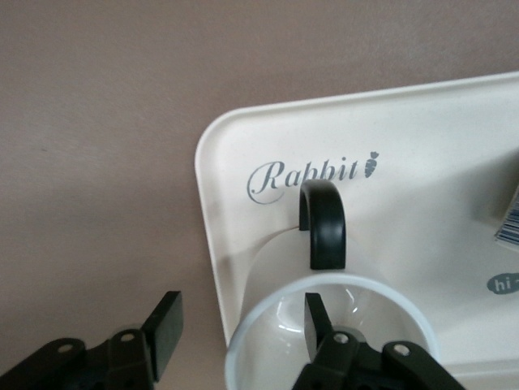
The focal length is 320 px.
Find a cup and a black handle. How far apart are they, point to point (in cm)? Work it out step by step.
Cup: at (274, 276), depth ≈ 15.0 cm
Black handle: at (323, 223), depth ≈ 13.8 cm
Offset in the image plane ≈ 3.4 cm
Depth offset = 15.0 - 13.8 = 1.2 cm
Total distance = √(offset in the image plane² + depth offset²) = √(3.4² + 1.2²) = 3.6 cm
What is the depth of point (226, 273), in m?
0.22
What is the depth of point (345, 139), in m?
0.20
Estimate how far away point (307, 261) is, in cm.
15.0
